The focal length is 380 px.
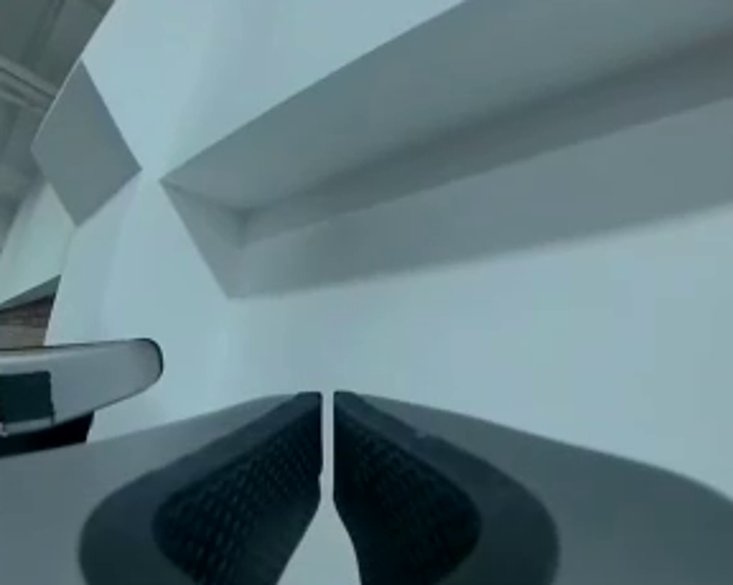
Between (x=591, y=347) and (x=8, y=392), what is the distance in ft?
1.161

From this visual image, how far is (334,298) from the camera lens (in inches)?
17.68

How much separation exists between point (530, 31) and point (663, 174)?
0.519 feet

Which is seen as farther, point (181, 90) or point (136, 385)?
point (181, 90)

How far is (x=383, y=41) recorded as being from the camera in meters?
0.269

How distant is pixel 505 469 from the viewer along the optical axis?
0.072 meters

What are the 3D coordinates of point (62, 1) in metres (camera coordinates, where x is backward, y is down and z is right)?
(-1.453, -1.666, -1.818)

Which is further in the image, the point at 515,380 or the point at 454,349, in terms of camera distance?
the point at 454,349

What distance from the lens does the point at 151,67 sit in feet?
1.579

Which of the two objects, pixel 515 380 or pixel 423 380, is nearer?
pixel 515 380

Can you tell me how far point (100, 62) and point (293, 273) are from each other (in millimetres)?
428

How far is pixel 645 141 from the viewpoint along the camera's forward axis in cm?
27.7

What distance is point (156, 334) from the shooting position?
479 mm

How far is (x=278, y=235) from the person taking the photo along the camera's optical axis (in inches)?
21.16

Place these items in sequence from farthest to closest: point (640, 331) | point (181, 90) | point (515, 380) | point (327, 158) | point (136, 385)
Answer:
point (181, 90), point (327, 158), point (515, 380), point (640, 331), point (136, 385)

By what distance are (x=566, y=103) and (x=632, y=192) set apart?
110 mm

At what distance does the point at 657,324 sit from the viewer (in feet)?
0.849

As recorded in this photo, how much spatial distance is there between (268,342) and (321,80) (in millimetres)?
333

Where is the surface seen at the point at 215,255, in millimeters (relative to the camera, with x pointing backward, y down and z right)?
(-561, -52, -232)

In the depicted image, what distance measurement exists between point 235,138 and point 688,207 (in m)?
0.443

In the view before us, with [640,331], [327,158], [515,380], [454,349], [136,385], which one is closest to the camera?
[136,385]

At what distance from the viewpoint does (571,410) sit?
0.286 metres

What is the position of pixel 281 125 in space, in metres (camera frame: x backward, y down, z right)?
(-0.375, -0.176, -0.090)
